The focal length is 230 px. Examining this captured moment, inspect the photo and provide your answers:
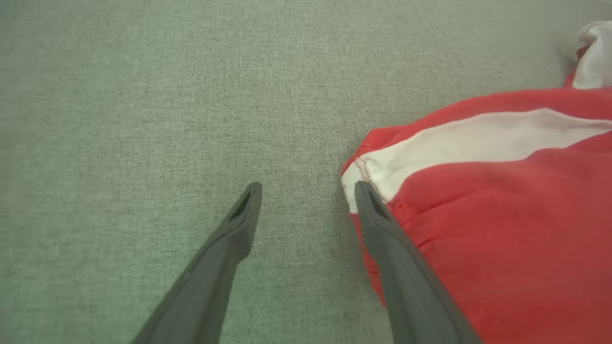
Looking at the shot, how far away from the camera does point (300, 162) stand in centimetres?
12.5

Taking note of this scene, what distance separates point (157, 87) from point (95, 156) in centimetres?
4.9

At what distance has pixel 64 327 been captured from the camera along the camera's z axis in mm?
92

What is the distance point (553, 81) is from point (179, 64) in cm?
28.9

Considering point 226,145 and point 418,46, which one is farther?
point 418,46

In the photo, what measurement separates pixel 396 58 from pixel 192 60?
0.135 metres

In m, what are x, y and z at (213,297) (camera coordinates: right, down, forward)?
(-0.026, 0.033, 0.065)

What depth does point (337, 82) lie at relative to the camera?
0.478ft

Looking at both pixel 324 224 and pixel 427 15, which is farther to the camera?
pixel 427 15

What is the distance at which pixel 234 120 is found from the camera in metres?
0.127

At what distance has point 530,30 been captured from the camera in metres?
0.207

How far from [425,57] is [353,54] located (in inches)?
2.20

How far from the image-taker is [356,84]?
0.147 meters

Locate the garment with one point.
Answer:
(501, 230)

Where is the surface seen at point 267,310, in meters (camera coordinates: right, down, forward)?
(-0.017, 0.059, 0.105)

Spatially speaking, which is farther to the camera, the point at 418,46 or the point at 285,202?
the point at 418,46

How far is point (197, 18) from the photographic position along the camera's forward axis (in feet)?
0.492

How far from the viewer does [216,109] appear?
0.128 m
